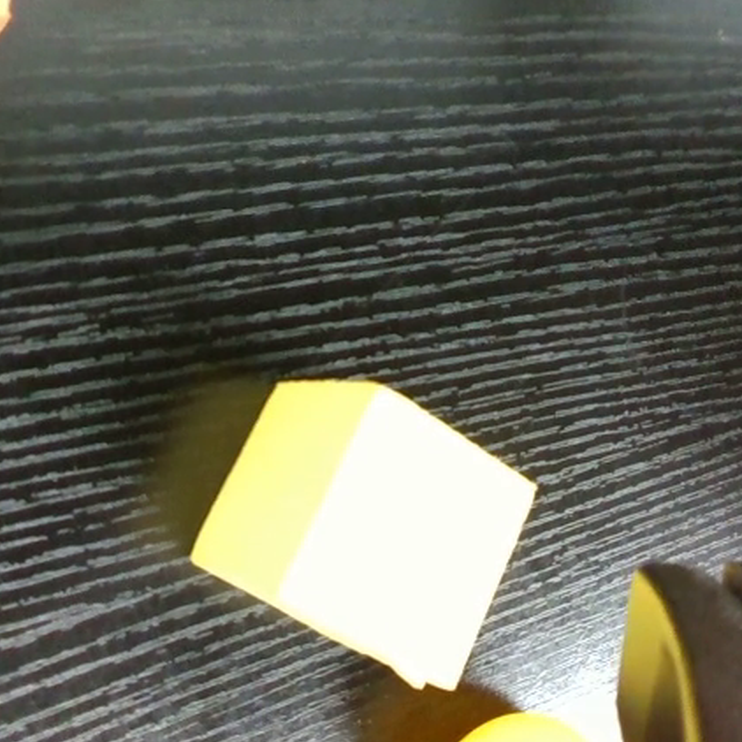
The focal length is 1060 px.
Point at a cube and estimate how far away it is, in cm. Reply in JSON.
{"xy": [361, 516], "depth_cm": 16.0}
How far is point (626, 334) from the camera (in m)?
0.24
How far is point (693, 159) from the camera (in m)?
0.25
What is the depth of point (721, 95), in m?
0.26
